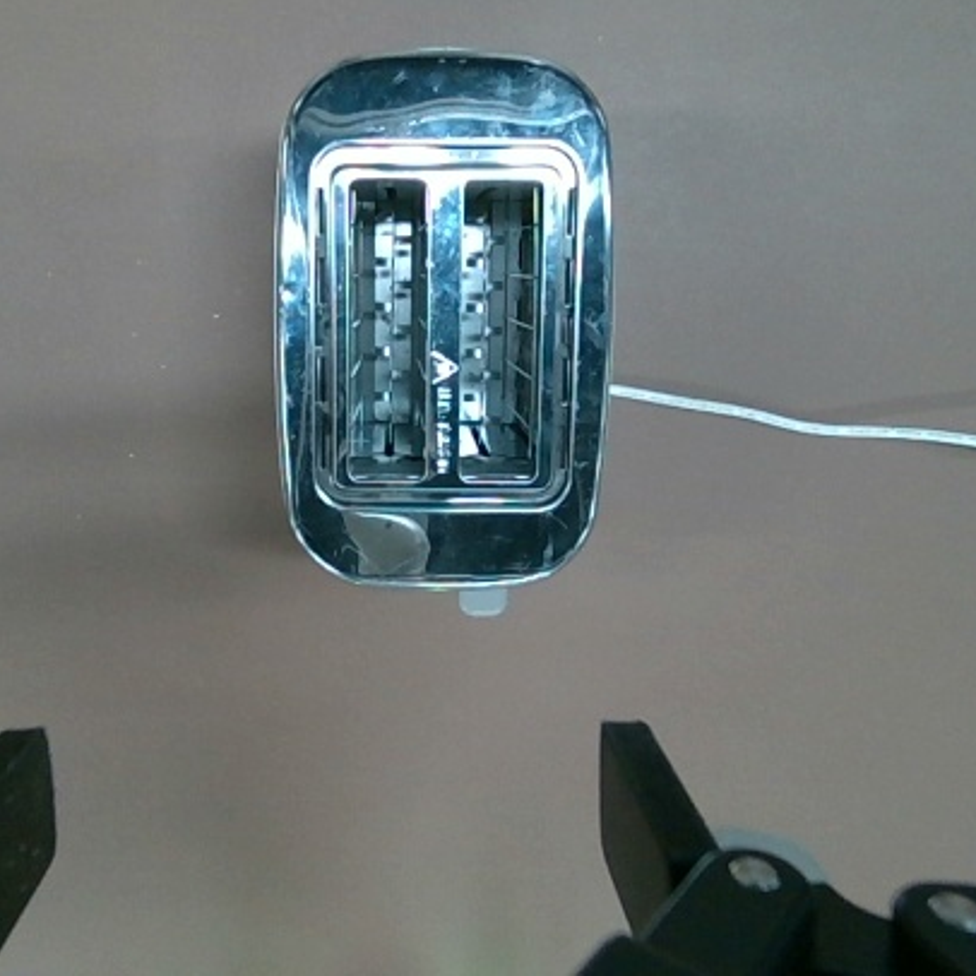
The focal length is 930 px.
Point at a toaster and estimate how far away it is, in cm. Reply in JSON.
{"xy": [441, 313], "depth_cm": 43.2}
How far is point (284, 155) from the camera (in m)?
0.418
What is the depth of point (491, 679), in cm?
64.2
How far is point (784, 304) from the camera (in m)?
0.603
